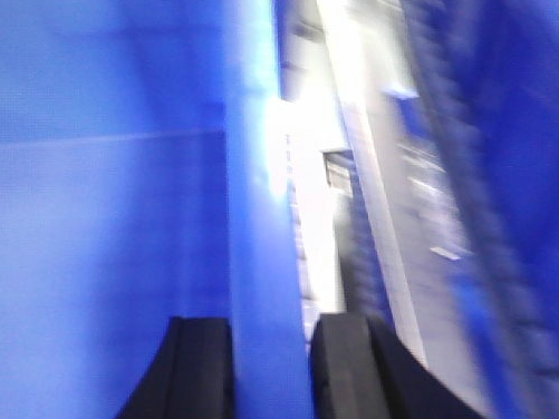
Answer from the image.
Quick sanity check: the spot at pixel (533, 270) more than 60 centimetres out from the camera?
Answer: No.
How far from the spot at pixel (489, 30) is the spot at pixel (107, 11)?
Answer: 31.2 centimetres.
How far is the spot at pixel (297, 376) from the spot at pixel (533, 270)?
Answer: 33.5 centimetres.
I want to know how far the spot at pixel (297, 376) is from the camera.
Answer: 11.0 centimetres.
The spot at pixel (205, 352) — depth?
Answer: 9.9 centimetres.
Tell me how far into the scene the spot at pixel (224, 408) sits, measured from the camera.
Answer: 8.7 centimetres.
